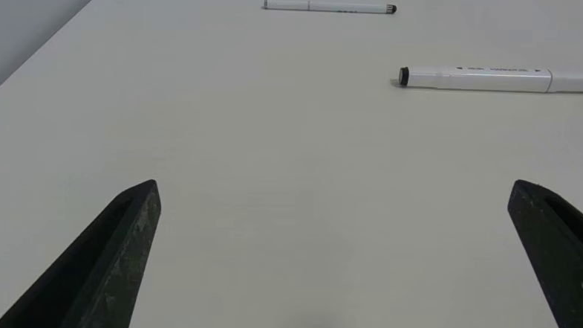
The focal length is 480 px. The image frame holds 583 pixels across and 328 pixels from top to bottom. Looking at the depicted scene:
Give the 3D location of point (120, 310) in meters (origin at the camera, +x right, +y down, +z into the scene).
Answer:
(-0.034, 0.029, 0.093)

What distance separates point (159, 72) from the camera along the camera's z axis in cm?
40.0

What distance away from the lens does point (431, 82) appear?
37.9 centimetres

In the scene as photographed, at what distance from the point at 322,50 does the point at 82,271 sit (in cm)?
37.6

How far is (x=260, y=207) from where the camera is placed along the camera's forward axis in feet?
0.877

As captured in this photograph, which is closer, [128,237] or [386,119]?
[128,237]

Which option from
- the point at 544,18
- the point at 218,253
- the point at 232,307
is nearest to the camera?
the point at 232,307

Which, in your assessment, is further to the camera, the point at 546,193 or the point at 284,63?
the point at 284,63

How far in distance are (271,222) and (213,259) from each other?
3.9cm

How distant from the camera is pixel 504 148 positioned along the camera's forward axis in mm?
318

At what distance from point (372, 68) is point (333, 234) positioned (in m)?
0.202

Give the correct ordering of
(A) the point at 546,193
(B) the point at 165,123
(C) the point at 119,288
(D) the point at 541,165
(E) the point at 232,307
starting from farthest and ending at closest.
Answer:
1. (B) the point at 165,123
2. (D) the point at 541,165
3. (E) the point at 232,307
4. (A) the point at 546,193
5. (C) the point at 119,288

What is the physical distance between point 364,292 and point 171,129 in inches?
7.14

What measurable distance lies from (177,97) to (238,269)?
0.587ft

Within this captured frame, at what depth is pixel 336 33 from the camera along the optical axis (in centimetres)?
47.1

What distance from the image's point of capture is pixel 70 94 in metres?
0.368

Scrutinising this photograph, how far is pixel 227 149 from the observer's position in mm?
313

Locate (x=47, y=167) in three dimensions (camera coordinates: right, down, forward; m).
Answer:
(-0.151, 0.003, 0.296)

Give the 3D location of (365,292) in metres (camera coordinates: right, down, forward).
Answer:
(0.034, 0.060, 0.220)

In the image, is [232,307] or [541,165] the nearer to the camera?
[232,307]

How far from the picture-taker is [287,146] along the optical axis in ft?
1.039

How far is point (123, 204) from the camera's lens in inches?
4.35

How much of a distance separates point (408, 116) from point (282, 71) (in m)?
0.114
